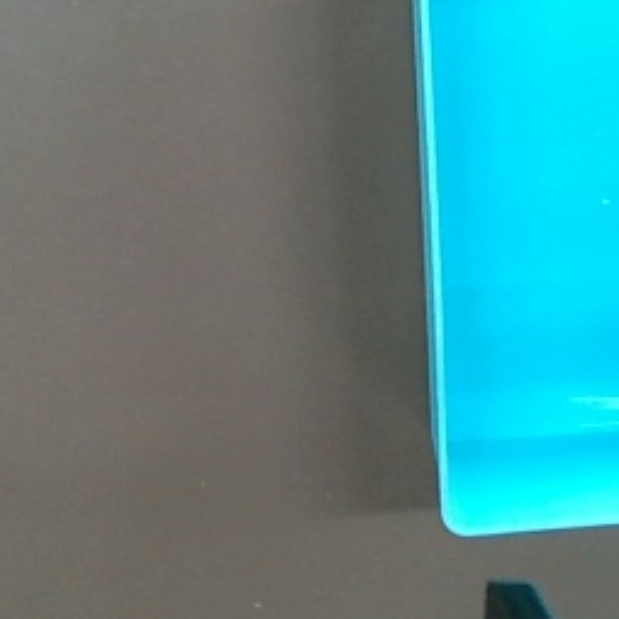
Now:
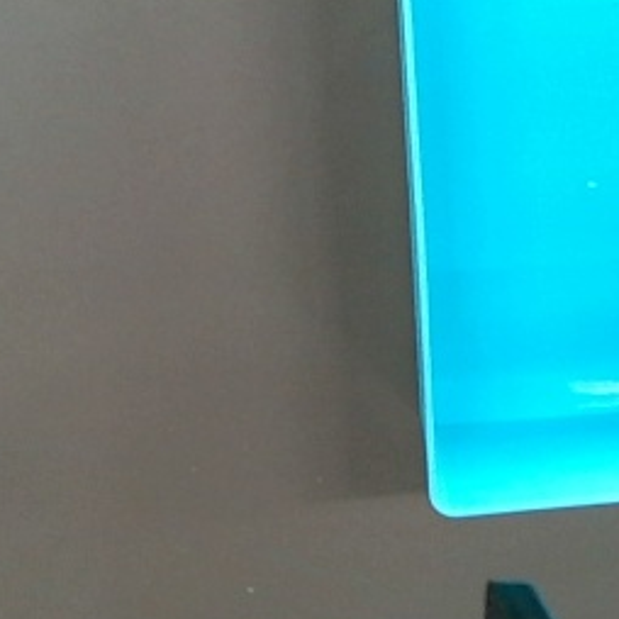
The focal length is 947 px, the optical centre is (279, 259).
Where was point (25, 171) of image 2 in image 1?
[37, 182]
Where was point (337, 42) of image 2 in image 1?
[352, 56]
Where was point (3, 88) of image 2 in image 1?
[17, 99]
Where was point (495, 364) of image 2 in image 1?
[508, 380]
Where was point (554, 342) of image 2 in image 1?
[567, 359]
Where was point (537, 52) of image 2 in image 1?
[553, 68]
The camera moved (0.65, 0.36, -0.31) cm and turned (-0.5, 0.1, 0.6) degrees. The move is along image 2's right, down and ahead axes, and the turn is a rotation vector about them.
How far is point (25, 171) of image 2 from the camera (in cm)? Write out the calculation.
Match in image 1: (37, 182)
Lens distortion: small
With the camera's turn undone = (37, 182) rotated by (0.5, -0.1, -0.6) degrees = (34, 176)
Disparity in x = 34 - 25 = 9 px, too small to triangulate
Depth by eye ≈ 58.4 cm
